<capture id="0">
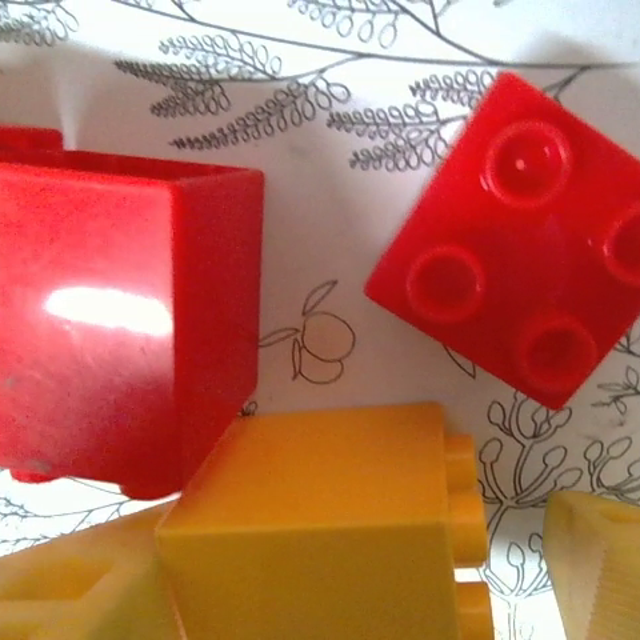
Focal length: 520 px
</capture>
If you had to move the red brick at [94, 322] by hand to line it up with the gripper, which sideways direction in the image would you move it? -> right
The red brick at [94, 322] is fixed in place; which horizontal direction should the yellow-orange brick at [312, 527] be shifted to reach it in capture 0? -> left
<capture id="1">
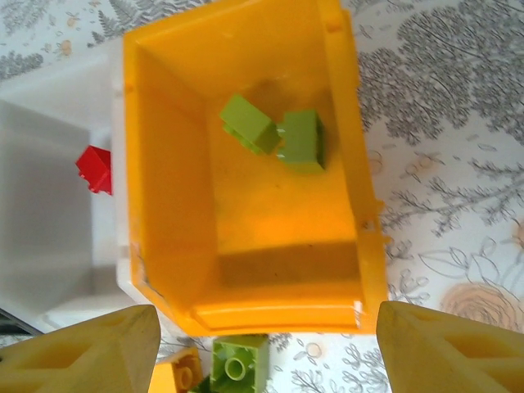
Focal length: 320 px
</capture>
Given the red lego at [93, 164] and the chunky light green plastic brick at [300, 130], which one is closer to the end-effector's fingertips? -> chunky light green plastic brick
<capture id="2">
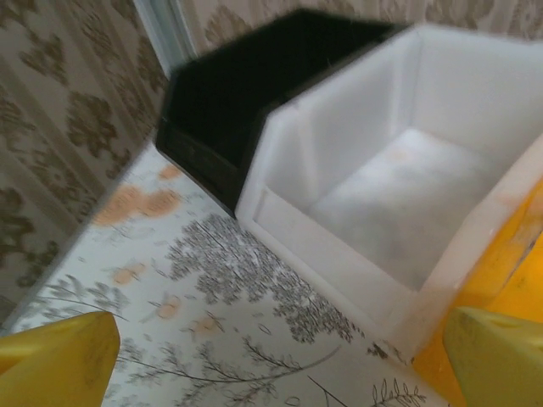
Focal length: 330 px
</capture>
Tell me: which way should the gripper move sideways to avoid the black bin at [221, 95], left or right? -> right
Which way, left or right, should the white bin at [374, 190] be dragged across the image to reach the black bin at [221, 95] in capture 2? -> left
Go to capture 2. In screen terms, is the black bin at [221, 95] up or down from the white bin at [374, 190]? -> up
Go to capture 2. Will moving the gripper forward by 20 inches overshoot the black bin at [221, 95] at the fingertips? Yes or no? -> yes
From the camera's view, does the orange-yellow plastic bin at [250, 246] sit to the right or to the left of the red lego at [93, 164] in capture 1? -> right
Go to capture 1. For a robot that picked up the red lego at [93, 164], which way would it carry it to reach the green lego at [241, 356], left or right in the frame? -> right
